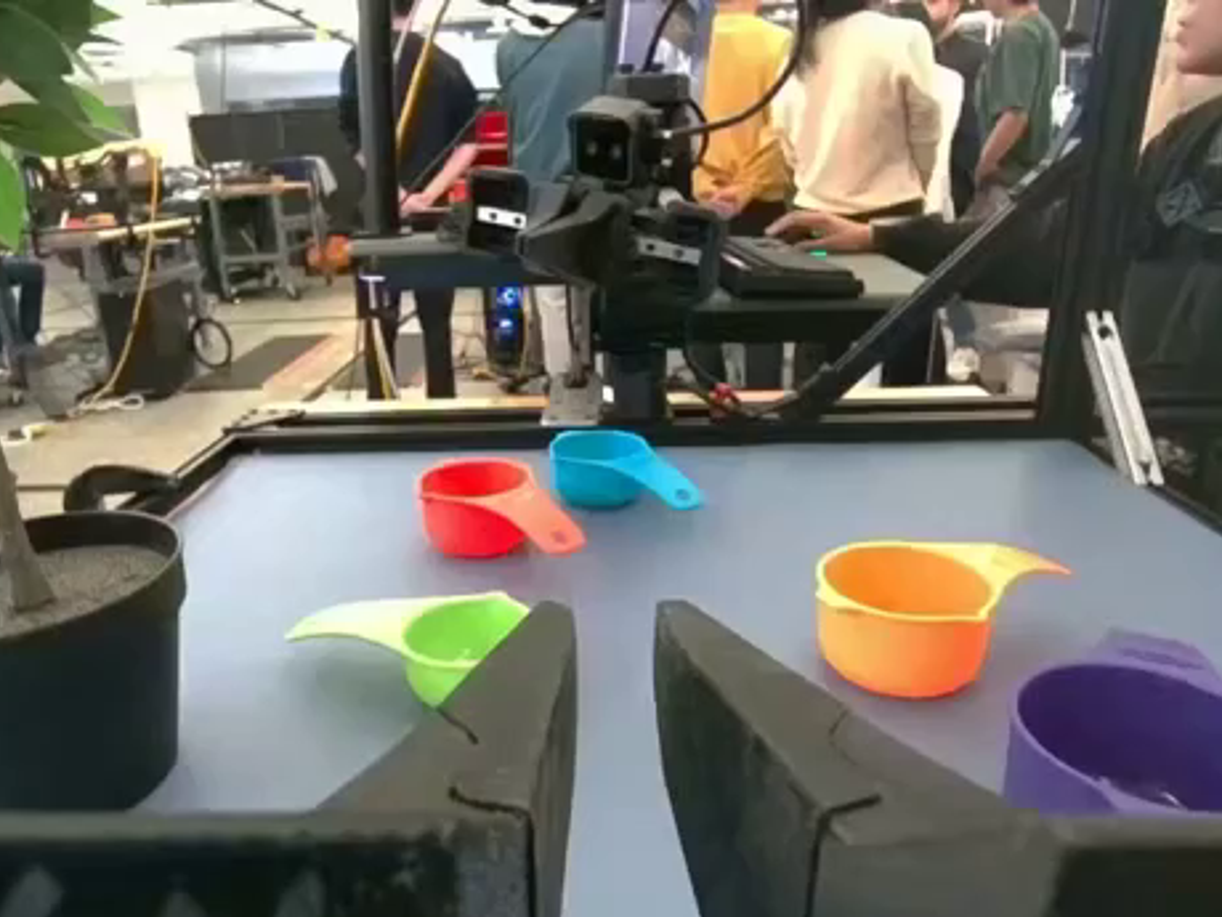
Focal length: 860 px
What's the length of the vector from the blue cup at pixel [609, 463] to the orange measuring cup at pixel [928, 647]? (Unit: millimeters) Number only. 286
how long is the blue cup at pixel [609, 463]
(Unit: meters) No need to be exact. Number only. 0.10
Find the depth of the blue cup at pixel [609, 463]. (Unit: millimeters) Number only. 625
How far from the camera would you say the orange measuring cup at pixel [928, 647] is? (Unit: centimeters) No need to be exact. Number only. 38
